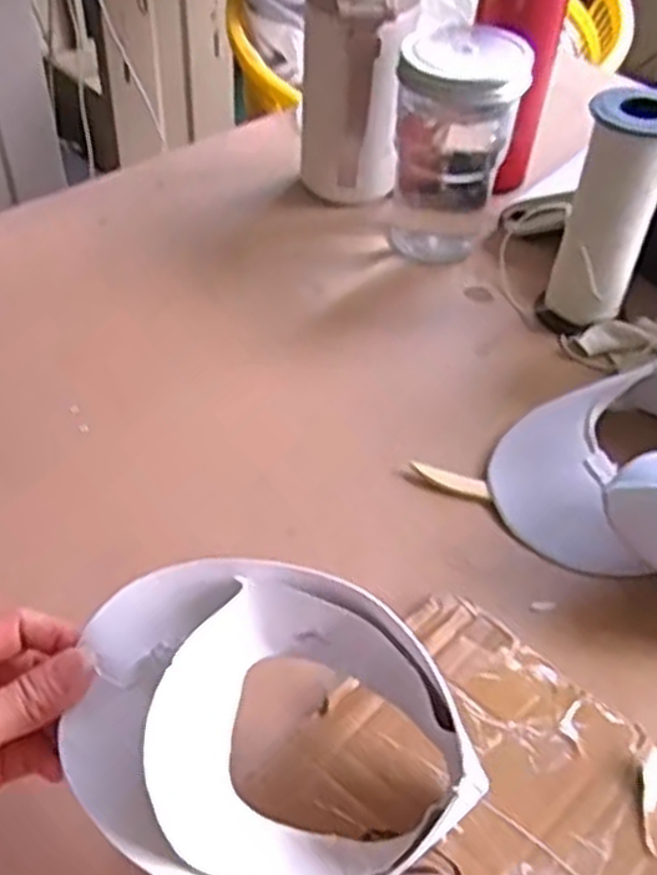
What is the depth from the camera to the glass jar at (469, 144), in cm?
63.2
